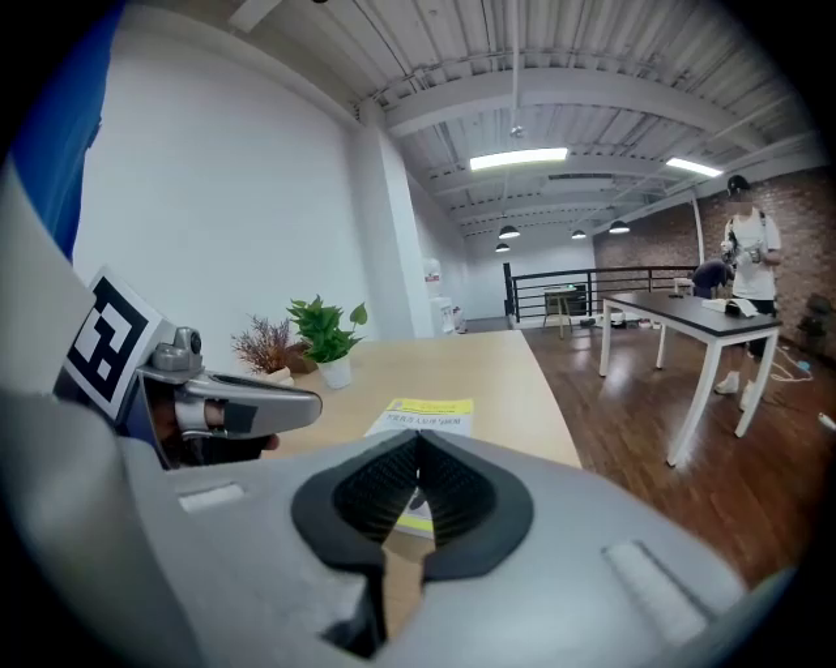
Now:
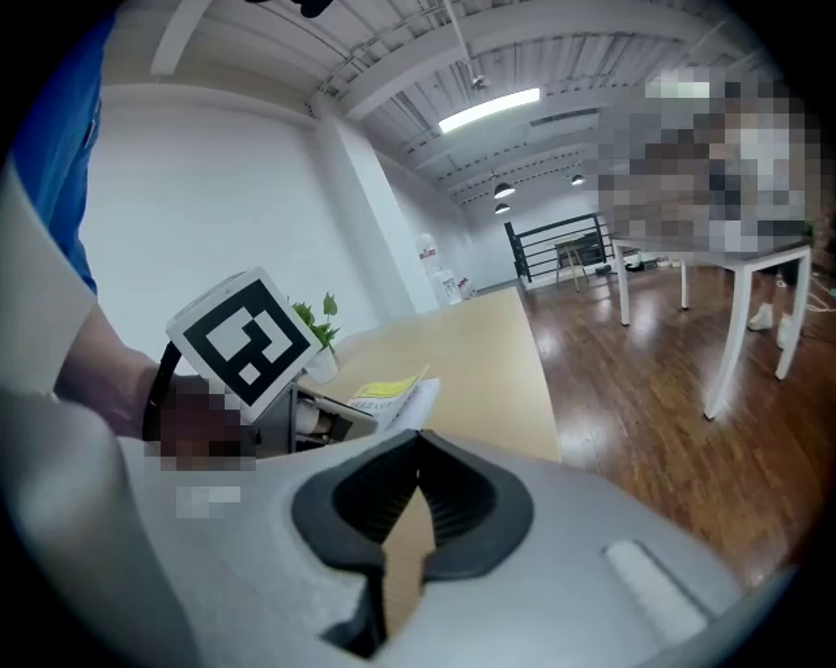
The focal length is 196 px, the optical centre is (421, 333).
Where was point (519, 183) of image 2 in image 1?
[523, 227]
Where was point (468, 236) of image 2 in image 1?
[465, 268]
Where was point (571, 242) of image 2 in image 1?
[562, 292]
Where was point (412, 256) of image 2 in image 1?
[419, 278]
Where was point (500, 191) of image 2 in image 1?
[506, 232]
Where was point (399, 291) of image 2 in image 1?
[402, 310]
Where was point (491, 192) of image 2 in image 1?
[496, 231]
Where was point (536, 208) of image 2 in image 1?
[534, 253]
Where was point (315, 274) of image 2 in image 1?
[329, 276]
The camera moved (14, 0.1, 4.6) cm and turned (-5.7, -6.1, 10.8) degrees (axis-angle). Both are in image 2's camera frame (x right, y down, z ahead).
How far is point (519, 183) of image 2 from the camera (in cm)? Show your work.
In image 1: (523, 227)
Lens distortion: too large to triangulate
Depth by eye ≈ 424.5 cm
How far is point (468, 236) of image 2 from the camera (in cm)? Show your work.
In image 1: (465, 268)
Lens distortion: small
Without the rotation = (465, 268) rotated by (5.7, 6.1, -10.8) degrees = (474, 234)
Shift in x = 474 - 468 = 6 px, too small to triangulate
Depth by eye ≈ 514.0 cm
